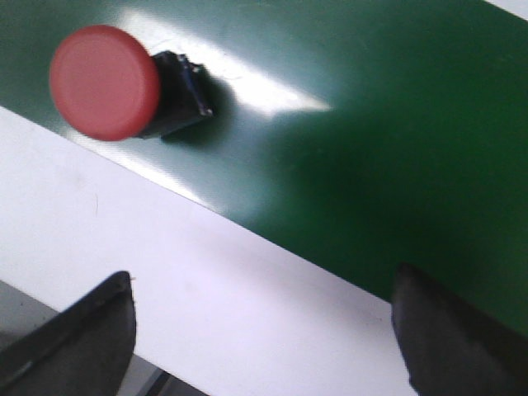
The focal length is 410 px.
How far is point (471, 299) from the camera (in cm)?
20.6
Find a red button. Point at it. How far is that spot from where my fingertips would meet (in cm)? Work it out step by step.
Where the fingertips would meet: at (272, 299), depth ≈ 11.7 cm
Red button: at (103, 73), depth ≈ 13.7 cm
Ahead = object depth - fingertip depth = 13.7 - 11.7 = 2.0 cm
Right of the fingertips ≈ -5.6 cm
Down from the fingertips ≈ -7.0 cm
Straight-line distance = √(ahead² + right² + down²) = √(2.0² + (-5.6)² + (-7.0)²) = 9.2 cm
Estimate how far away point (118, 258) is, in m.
0.299
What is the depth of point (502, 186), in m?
0.196
